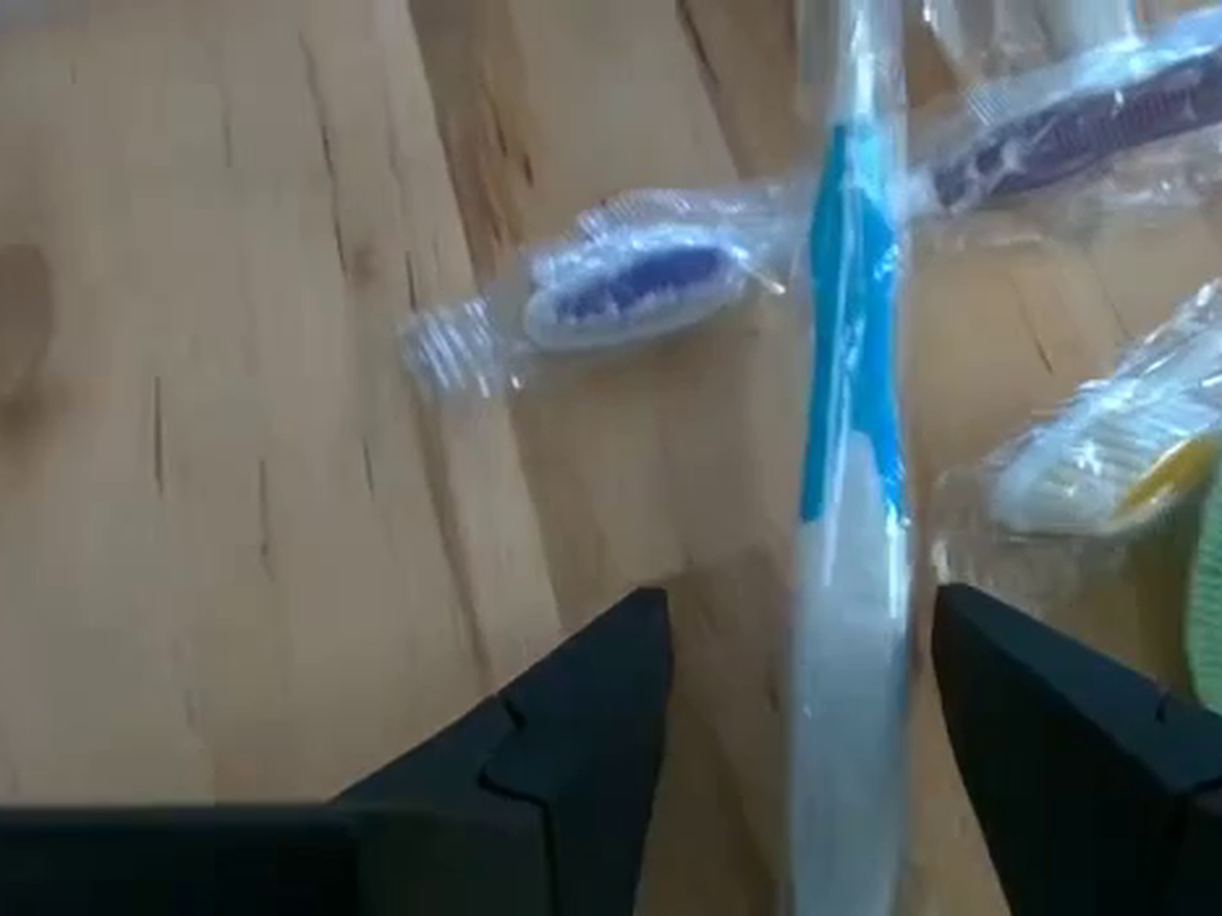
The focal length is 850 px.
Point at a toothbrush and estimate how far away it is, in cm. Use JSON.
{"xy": [849, 812], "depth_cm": 9.5}
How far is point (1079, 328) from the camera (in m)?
0.125
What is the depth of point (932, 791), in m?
0.102
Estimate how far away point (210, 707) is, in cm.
9.7
